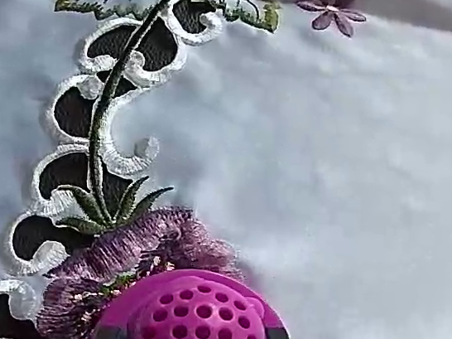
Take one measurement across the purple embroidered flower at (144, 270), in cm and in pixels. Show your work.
Physical span ~ 6.0 cm
Endpoints: (35, 329), (211, 235)
Span in pixels = sqrt((211 - 35)**2 + (329 - 235)**2) = 200 px
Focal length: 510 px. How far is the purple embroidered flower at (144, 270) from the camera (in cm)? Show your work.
Depth = focal length * physical span / span in pixels = 510 * 6.0 / 200 = 15.3 cm
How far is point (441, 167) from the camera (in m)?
0.17
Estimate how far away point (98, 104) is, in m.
0.18
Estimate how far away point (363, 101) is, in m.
0.18
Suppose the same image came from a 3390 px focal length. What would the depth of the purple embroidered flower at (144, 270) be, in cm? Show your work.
Depth = focal length * physical span / span in pixels = 3390 * 6.0 / 200 = 101.7 cm
